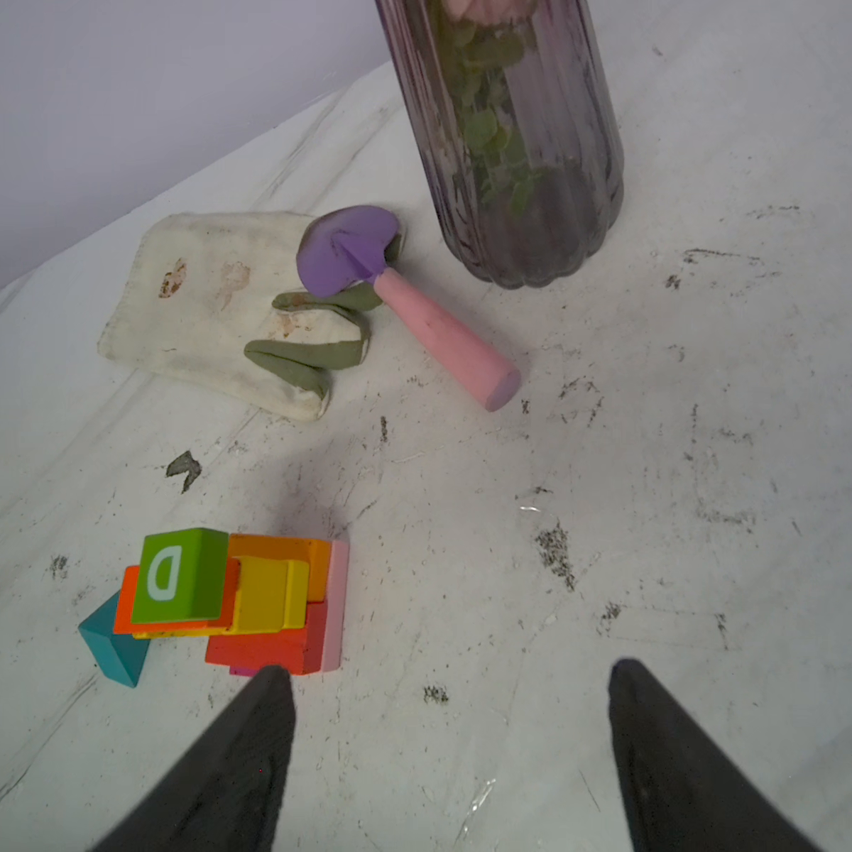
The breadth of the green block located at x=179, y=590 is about 3 cm.
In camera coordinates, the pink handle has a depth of 25 cm.
